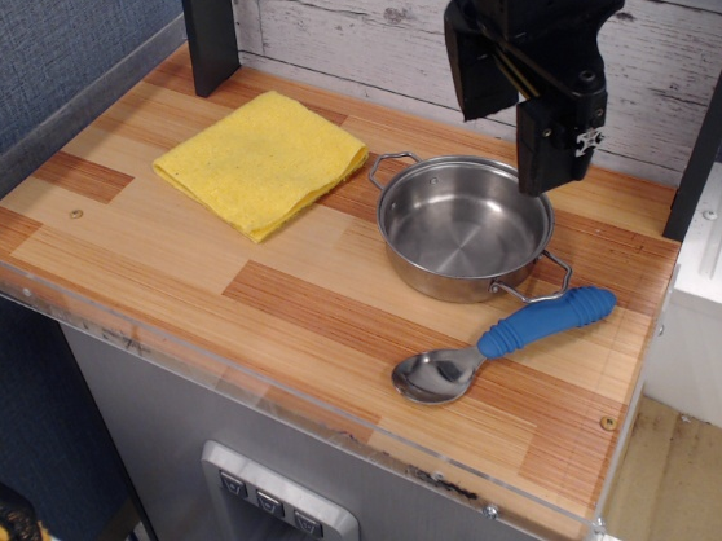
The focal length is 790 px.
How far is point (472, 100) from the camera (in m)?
0.345
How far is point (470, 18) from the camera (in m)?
0.319
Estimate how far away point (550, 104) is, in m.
0.275
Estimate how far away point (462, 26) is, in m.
0.318
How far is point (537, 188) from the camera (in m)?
0.304
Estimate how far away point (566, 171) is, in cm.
31.1
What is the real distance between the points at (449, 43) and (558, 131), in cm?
7.4
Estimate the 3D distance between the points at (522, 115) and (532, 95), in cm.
1.4
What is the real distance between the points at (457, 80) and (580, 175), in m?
0.069
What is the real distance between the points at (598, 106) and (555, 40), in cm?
2.8
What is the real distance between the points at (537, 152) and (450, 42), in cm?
7.1
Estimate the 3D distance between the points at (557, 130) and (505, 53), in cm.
4.3
